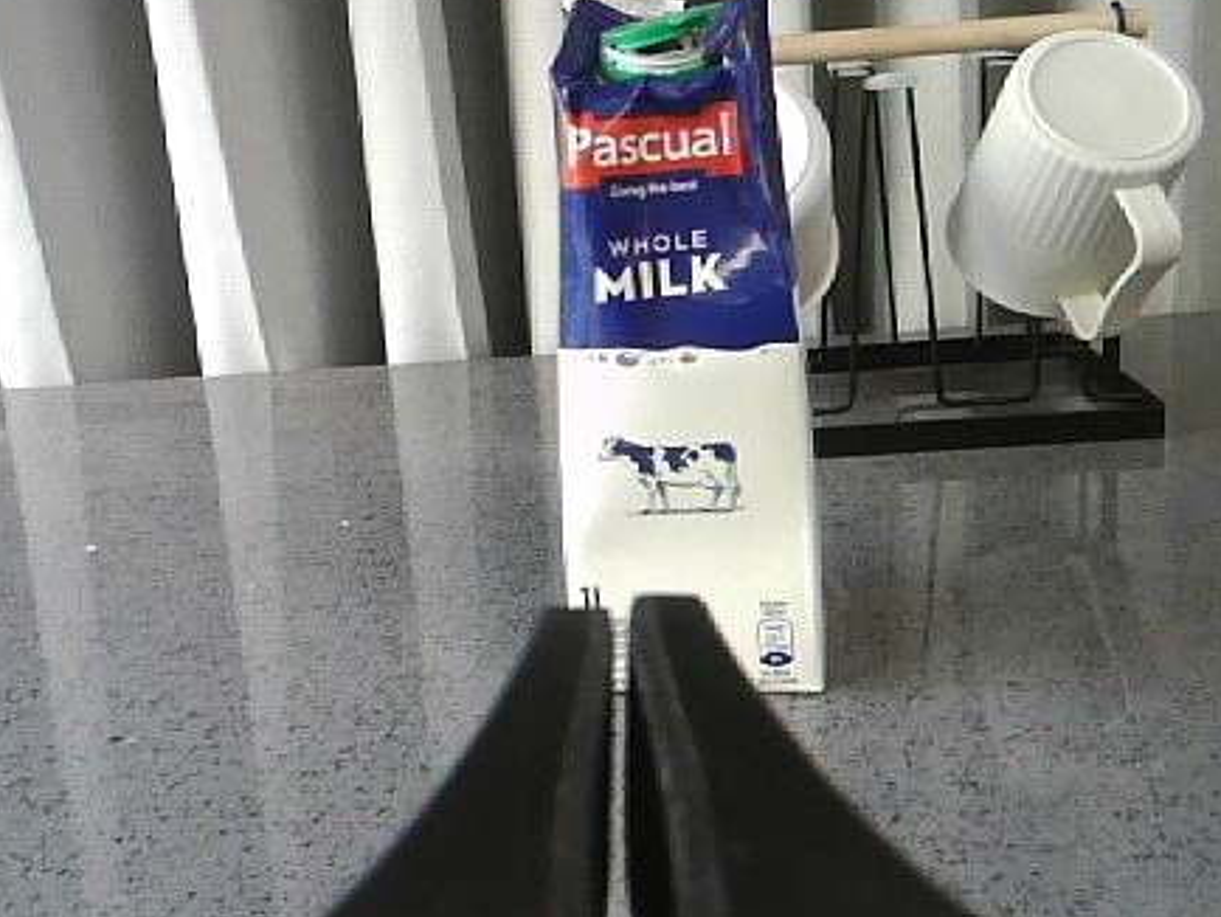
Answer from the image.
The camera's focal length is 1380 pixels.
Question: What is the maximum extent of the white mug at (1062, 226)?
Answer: Approximately 0.120m

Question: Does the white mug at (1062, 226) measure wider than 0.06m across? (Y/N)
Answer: Y

